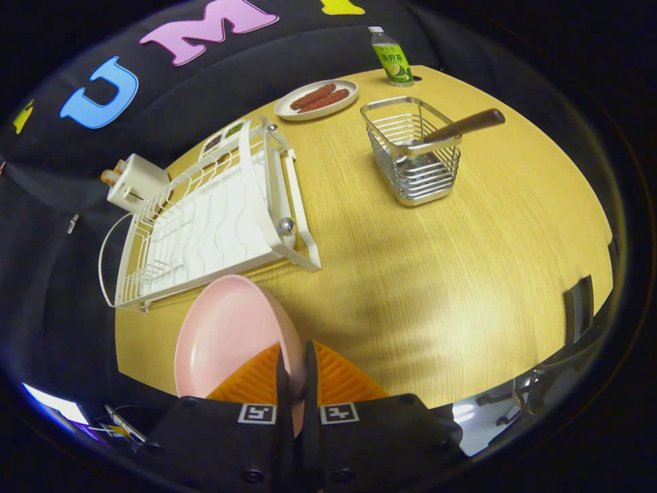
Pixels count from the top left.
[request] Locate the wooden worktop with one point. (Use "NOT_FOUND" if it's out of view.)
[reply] (438, 274)
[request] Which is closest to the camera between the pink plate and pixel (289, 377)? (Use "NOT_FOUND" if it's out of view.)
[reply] pixel (289, 377)
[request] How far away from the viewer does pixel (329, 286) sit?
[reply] 23.6 cm
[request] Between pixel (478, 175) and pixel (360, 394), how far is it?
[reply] 29.0 cm
